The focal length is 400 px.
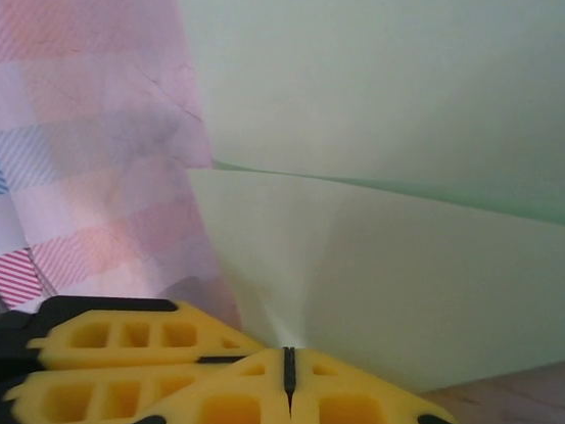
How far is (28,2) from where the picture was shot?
0.635 ft

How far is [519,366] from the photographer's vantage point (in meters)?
0.06

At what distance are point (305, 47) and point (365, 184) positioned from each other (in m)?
0.03

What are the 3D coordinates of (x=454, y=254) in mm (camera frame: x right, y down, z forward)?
(27, 7, 63)

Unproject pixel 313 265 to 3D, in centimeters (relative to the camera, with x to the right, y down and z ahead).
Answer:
(0.7, 1.2, 9.1)

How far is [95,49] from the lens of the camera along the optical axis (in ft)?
0.49

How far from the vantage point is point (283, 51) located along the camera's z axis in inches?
3.04

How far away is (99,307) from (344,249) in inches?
3.25

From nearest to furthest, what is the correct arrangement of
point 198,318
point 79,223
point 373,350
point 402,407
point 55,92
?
point 402,407, point 373,350, point 198,318, point 55,92, point 79,223

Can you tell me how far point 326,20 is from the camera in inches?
2.67

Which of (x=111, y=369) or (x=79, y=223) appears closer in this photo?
(x=111, y=369)

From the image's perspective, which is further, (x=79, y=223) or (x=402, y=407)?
(x=79, y=223)

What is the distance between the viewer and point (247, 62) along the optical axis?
86mm

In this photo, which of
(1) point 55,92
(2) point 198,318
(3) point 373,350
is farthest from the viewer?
(1) point 55,92

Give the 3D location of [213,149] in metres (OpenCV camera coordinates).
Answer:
(-0.019, -0.017, 0.108)

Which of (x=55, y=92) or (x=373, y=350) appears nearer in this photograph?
(x=373, y=350)

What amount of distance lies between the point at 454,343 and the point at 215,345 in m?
0.07

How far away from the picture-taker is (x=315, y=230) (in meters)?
0.09

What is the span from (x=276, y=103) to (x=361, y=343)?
0.179 ft

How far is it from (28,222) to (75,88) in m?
0.37

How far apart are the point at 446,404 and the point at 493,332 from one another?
0.02 meters

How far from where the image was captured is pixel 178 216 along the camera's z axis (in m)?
0.14

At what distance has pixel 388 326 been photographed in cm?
7.9
